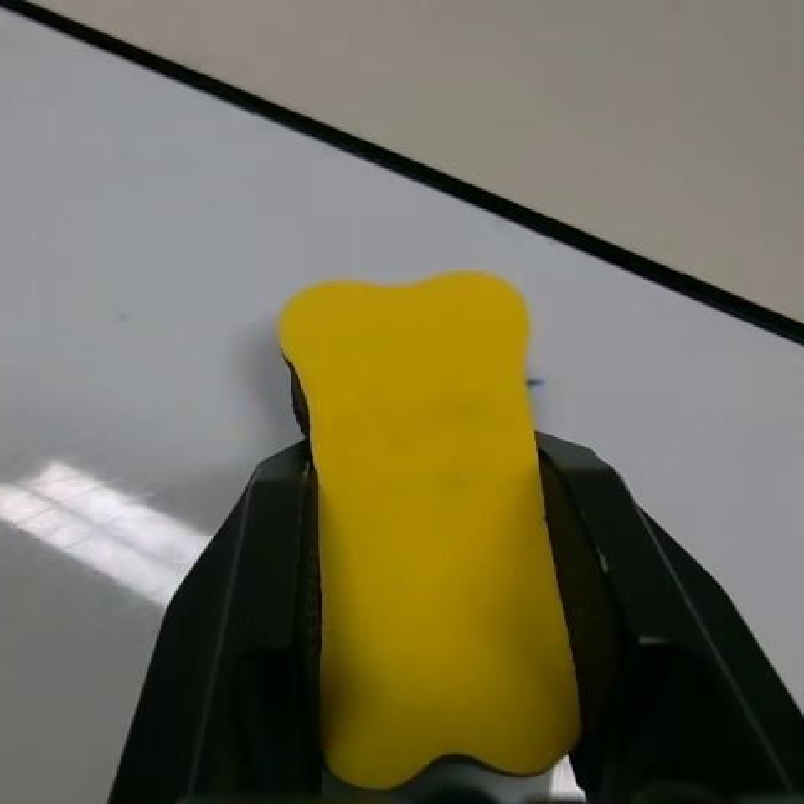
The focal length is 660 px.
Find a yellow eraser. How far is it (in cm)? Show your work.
Position in the image: (432, 521)
Endpoints: (403, 286), (455, 754)
Span in the image = √((455 − 403)² + (754 − 286)²) = 471 px
True span ≈ 6.1 cm
Distance = focal length × true span ÷ span in the image = 660 × 6.1 ÷ 471 = 8.5 cm
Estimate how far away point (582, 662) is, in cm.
7.2
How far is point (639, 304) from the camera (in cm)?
11.7
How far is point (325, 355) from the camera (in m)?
0.093
